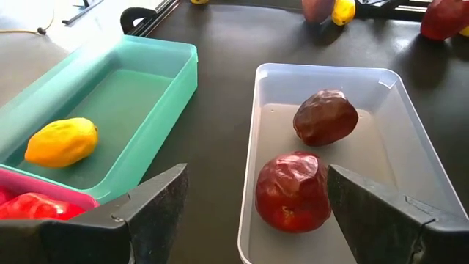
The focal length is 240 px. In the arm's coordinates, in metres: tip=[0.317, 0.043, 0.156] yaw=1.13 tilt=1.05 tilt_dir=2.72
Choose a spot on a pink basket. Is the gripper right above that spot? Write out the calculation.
Pink basket: at (22, 184)
Where the gripper would land: (252, 260)
Offset right in the picture ~ -0.224 m
Offset up in the picture ~ 0.056 m
Picture right, in the arm's axes = (cos(yaw), sin(yaw)) = (cos(1.13), sin(1.13)) = (0.427, 0.904)
Picture up, in the arm's axes = (-sin(yaw), cos(yaw)) = (-0.904, 0.427)
Move = offset right * picture right + offset up * picture up = -0.224 * (0.427, 0.904) + 0.056 * (-0.904, 0.427) = (-0.146, -0.179) m
Target = tip + move = (0.317, 0.043) + (-0.146, -0.179) = (0.171, -0.136) m
Distance to move = sqrt((-0.146)**2 + (-0.179)**2) = 0.231 m
Lined up (within 0.02 m)? 0.231 >= 0.02, so no
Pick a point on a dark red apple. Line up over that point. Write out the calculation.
Dark red apple: at (292, 199)
Where the gripper would land: (252, 260)
Offset right in the picture ~ 0.032 m
Offset up in the picture ~ 0.028 m
Picture right, in the arm's axes = (cos(yaw), sin(yaw)) = (cos(1.13), sin(1.13)) = (0.427, 0.904)
Picture up, in the arm's axes = (-sin(yaw), cos(yaw)) = (-0.904, 0.427)
Move = offset right * picture right + offset up * picture up = 0.032 * (0.427, 0.904) + 0.028 * (-0.904, 0.427) = (-0.012, 0.041) m
Target = tip + move = (0.317, 0.043) + (-0.012, 0.041) = (0.305, 0.084) m
Distance to move = sqrt((-0.012)**2 + 0.041**2) = 0.043 m
Already lined up (within 0.02 m)? 0.043 >= 0.02, so no
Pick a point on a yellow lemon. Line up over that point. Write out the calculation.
Yellow lemon: at (62, 143)
Where the gripper would land: (252, 260)
Offset right in the picture ~ -0.215 m
Offset up in the picture ~ 0.111 m
Picture right, in the arm's axes = (cos(yaw), sin(yaw)) = (cos(1.13), sin(1.13)) = (0.427, 0.904)
Picture up, in the arm's axes = (-sin(yaw), cos(yaw)) = (-0.904, 0.427)
Move = offset right * picture right + offset up * picture up = -0.215 * (0.427, 0.904) + 0.111 * (-0.904, 0.427) = (-0.192, -0.147) m
Target = tip + move = (0.317, 0.043) + (-0.192, -0.147) = (0.125, -0.104) m
Distance to move = sqrt((-0.192)**2 + (-0.147)**2) = 0.242 m
Already lined up (within 0.02 m)? 0.242 >= 0.02, so no
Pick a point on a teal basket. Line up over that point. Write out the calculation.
Teal basket: at (122, 84)
Where the gripper would land: (252, 260)
Offset right in the picture ~ -0.208 m
Offset up in the picture ~ 0.268 m
Picture right, in the arm's axes = (cos(yaw), sin(yaw)) = (cos(1.13), sin(1.13)) = (0.427, 0.904)
Picture up, in the arm's axes = (-sin(yaw), cos(yaw)) = (-0.904, 0.427)
Move = offset right * picture right + offset up * picture up = -0.208 * (0.427, 0.904) + 0.268 * (-0.904, 0.427) = (-0.331, -0.074) m
Target = tip + move = (0.317, 0.043) + (-0.331, -0.074) = (-0.014, -0.031) m
Distance to move = sqrt((-0.331)**2 + (-0.074)**2) = 0.339 m
Already lined up (within 0.02 m)? 0.339 >= 0.02, so no
